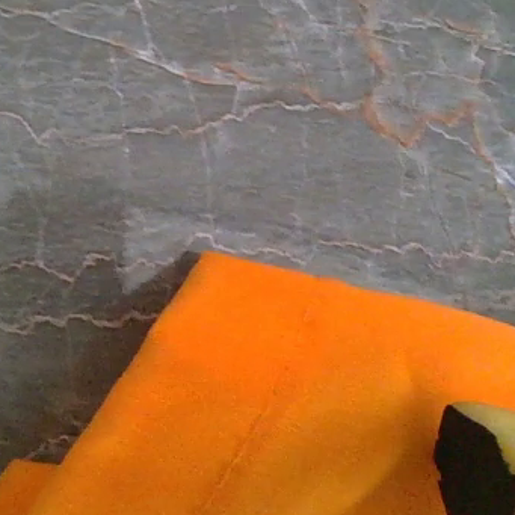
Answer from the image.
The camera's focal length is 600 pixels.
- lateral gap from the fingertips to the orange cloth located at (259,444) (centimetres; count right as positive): 1.2
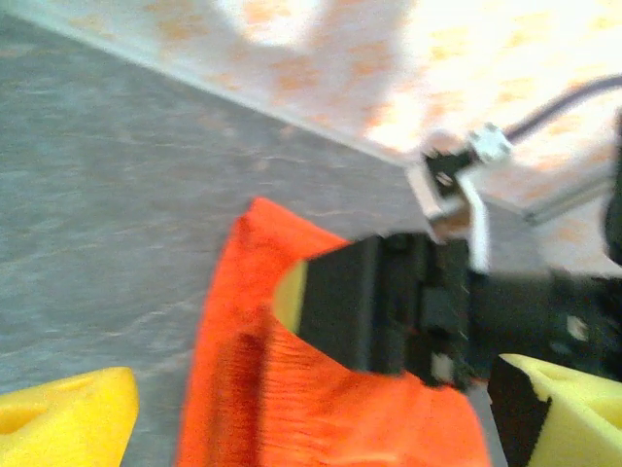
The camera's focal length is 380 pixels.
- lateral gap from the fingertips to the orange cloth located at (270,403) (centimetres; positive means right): -2.4
